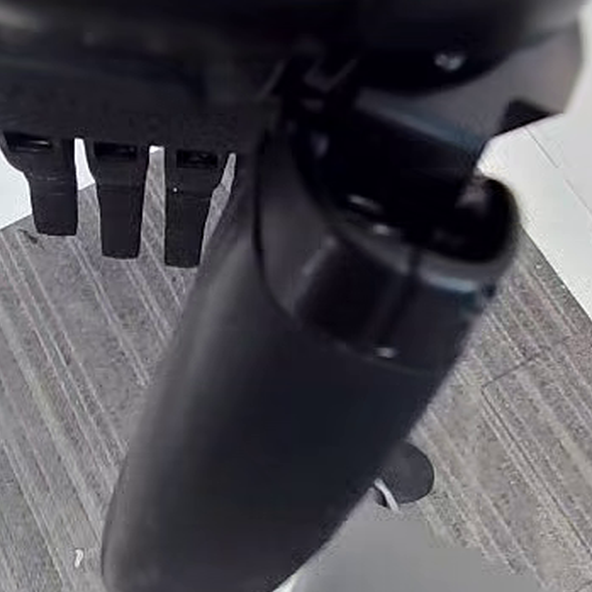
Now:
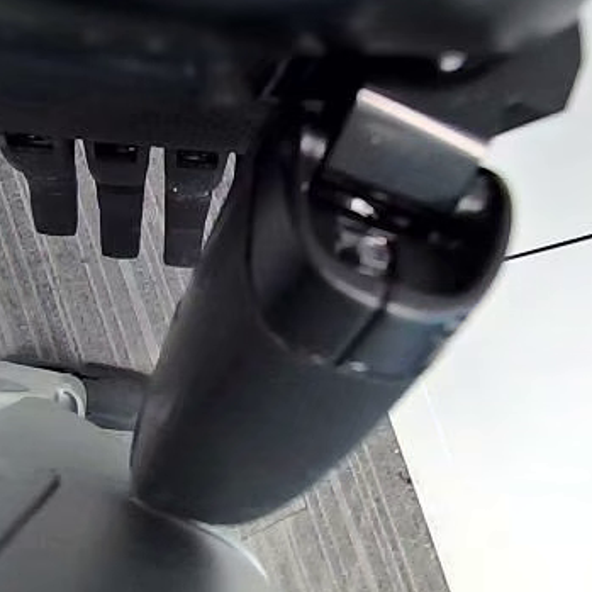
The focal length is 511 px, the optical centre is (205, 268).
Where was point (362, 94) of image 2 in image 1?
on the gripper
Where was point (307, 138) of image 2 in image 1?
on the gripper
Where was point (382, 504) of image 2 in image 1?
out of view
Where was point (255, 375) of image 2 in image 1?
on the gripper
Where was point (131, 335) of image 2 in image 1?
hidden
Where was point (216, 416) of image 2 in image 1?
on the gripper
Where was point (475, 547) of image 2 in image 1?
out of view
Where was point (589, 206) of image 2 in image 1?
out of view
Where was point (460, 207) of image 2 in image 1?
on the gripper
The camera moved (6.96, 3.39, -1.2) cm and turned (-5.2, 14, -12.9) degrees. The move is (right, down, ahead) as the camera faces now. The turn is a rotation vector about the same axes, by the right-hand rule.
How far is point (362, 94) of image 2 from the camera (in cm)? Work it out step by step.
Same point in image 1: it moves with the camera, so can't triangulate
Depth ≈ 5.1 cm
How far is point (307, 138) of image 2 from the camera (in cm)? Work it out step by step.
Same point in image 1: it moves with the camera, so can't triangulate
Depth ≈ 5.8 cm
